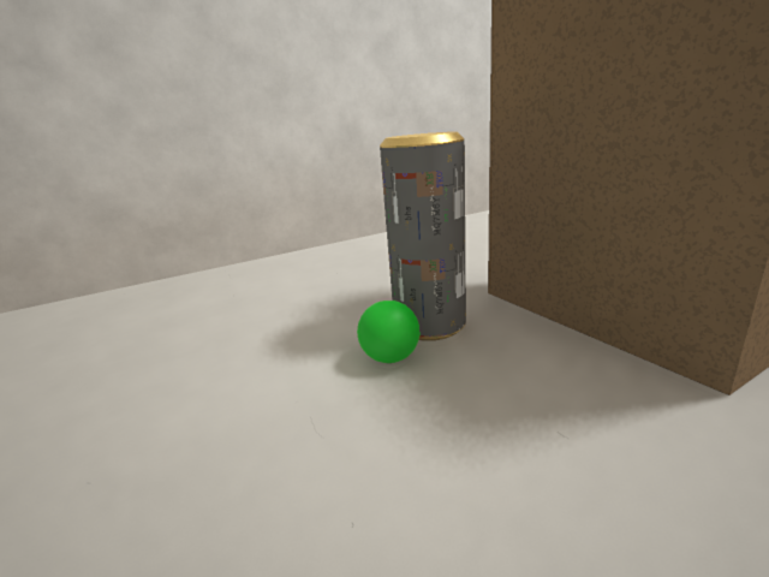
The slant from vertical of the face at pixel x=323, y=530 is 90°.
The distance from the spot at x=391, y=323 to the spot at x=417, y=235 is 58 mm.
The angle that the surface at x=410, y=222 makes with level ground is 90°.
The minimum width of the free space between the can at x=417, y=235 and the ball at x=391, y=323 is 5 mm.
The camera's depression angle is 22°.
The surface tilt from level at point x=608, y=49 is 90°.
